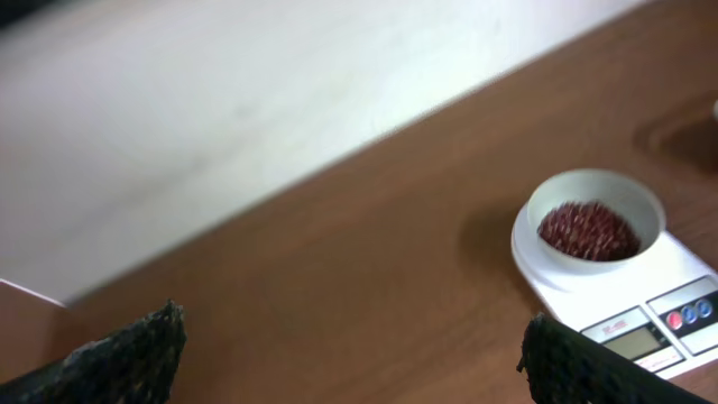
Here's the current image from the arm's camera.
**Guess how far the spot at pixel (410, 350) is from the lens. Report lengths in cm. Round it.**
Somewhere near 43 cm.

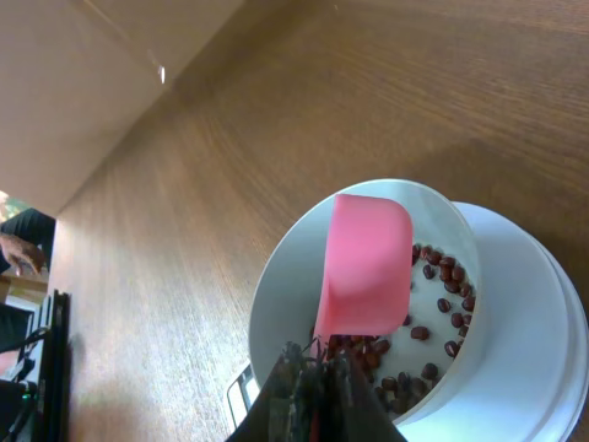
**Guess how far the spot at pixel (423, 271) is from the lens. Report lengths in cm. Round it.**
Somewhere near 20 cm.

